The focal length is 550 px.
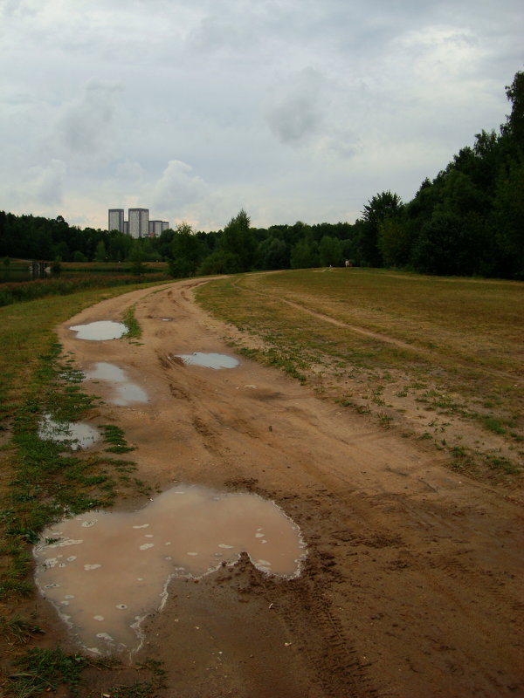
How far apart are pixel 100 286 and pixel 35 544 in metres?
37.4

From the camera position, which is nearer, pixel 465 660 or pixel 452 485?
pixel 465 660

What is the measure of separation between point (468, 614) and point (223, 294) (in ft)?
90.4

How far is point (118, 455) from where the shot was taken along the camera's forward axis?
6945mm

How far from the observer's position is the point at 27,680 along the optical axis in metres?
3.31

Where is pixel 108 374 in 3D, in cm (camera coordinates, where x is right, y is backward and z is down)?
(-322, -1158, 54)

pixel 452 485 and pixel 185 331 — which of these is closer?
pixel 452 485

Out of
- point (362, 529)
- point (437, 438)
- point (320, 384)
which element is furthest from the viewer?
point (320, 384)

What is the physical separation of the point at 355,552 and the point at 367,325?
13746 millimetres

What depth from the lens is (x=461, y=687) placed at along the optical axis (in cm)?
334

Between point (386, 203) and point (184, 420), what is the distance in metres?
72.3

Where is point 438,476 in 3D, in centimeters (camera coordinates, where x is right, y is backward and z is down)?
(202, -630, 146)

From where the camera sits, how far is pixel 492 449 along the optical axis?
6.96 m

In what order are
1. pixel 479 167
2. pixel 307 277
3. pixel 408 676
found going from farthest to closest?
pixel 479 167 → pixel 307 277 → pixel 408 676

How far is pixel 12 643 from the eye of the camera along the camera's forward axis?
362 cm

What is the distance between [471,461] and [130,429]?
15.2 feet

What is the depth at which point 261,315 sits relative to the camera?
21.0 meters

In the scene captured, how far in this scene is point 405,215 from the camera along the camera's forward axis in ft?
234

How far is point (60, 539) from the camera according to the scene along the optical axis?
16.3 ft

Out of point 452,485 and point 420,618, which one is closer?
point 420,618

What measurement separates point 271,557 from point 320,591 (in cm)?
67

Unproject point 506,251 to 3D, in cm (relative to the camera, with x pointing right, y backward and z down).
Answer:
(1999, -4516, -797)

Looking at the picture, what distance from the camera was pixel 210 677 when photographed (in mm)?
3422
